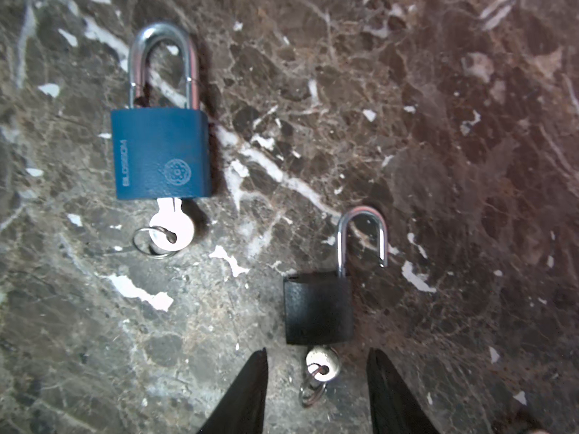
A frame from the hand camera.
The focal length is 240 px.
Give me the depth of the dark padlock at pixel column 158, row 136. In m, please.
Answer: Maybe 0.099 m.
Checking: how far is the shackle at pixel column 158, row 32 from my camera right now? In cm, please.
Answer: The depth is 10.7 cm.
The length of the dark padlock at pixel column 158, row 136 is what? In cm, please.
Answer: Around 7.3 cm long.
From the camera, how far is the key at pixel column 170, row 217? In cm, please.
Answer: Approximately 10.7 cm.
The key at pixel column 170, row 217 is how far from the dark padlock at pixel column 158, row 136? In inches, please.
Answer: Approximately 1.3 in.
